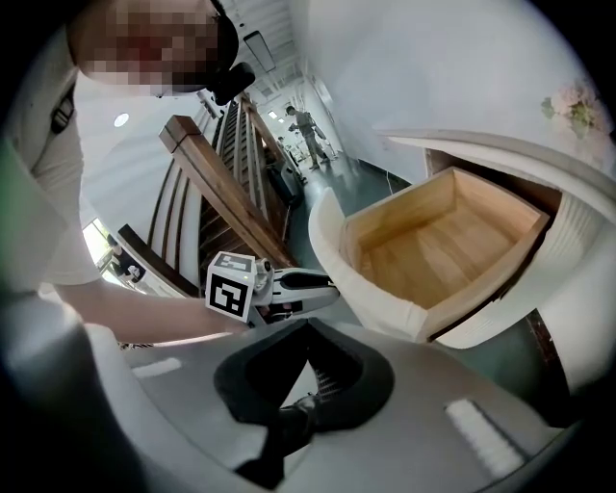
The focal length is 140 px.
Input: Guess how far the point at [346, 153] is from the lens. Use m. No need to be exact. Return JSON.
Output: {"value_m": 3.02}
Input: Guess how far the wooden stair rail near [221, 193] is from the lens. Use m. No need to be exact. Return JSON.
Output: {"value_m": 0.72}
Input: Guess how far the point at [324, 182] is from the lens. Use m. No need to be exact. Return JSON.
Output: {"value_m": 2.48}
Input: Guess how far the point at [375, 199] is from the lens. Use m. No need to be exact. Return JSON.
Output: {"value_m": 1.39}
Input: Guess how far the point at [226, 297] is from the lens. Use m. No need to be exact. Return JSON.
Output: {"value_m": 0.18}
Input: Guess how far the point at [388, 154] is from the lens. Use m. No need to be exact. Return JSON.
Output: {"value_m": 1.26}
